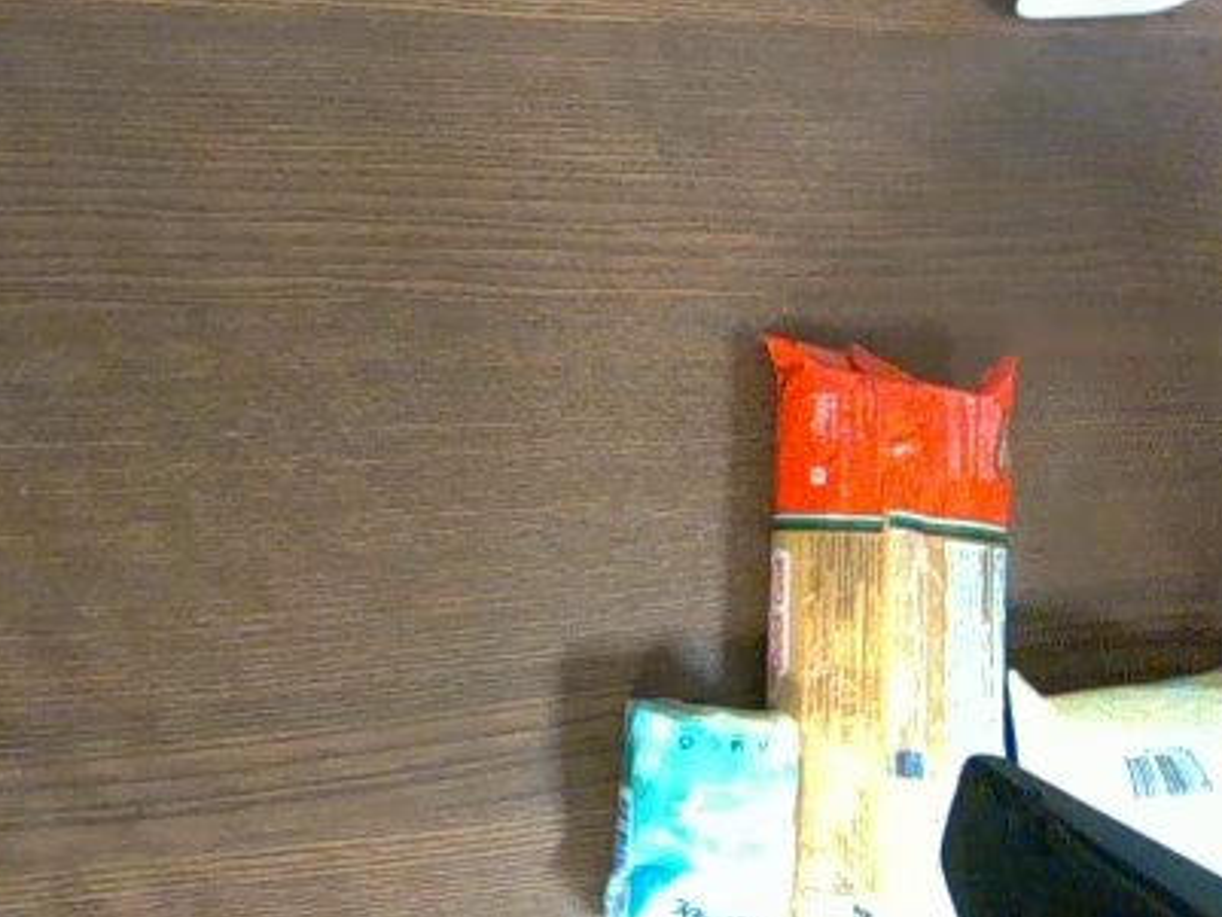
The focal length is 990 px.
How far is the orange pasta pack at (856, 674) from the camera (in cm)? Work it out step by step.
Real span ≈ 7.7 cm
Endpoints: (770, 674), (1005, 675)
Apparent span = √((1005 - 770)² + (675 - 674)²) = 235 px
Depth = focal length × real span / apparent span = 990 × 7.7 / 235 = 32.4 cm
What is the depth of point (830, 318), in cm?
37.4
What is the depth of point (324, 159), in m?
0.34
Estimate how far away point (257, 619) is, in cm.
32.4
